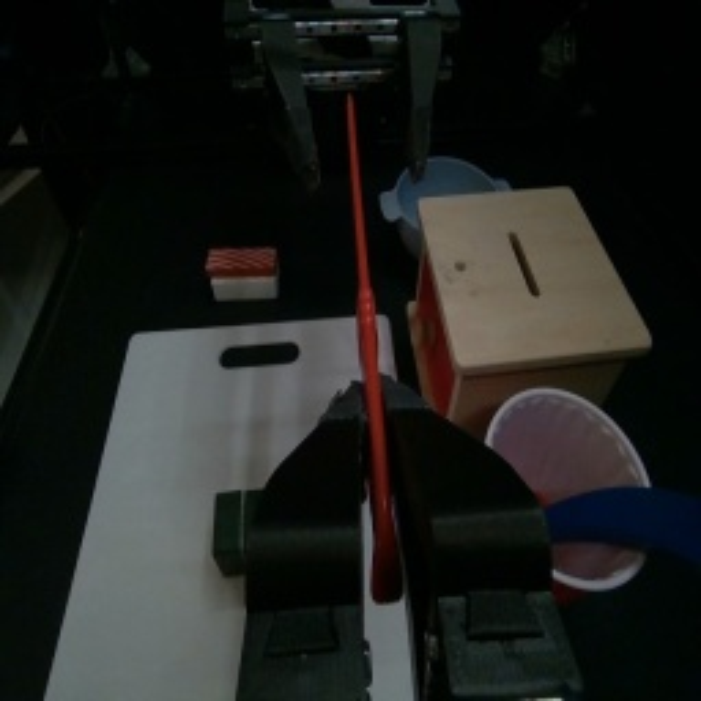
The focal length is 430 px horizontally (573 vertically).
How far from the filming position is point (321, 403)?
37.8 centimetres

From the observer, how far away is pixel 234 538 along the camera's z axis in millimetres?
279

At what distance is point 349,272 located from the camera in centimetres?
46.5
